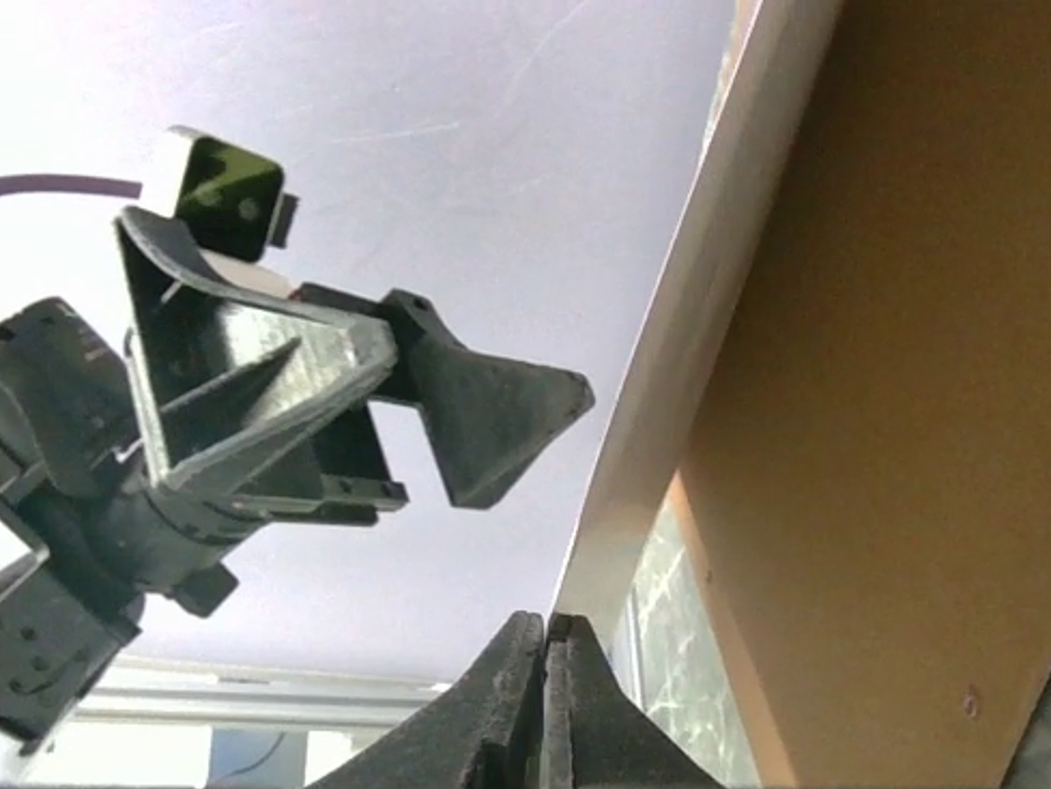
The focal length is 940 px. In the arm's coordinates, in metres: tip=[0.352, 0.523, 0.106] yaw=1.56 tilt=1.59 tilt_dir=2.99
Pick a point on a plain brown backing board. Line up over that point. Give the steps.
Plain brown backing board: pixel (1039, 145)
Spot straight below the gripper: (1029, 676)
Gap right in the image ≈ 0.064 m
Gap up in the image ≈ 0.067 m
Image right, in the arm's axes = (cos(yaw), sin(yaw)) = (cos(1.56), sin(1.56)) = (0.011, 1.000)
Image up, in the arm's axes = (-sin(yaw), cos(yaw)) = (-1.000, 0.011)
Move = gap right · image right + gap up · image up = 0.064 · (0.011, 1.000) + 0.067 · (-1.000, 0.011) = (-0.066, 0.065) m
Goal = tip + move = (0.352, 0.523) + (-0.066, 0.065) = (0.286, 0.588) m
Length of the move = √((-0.066)² + 0.065²) = 0.093 m
Lined up to begin with (within 0.02 m)? 0.093 ≥ 0.02, so no
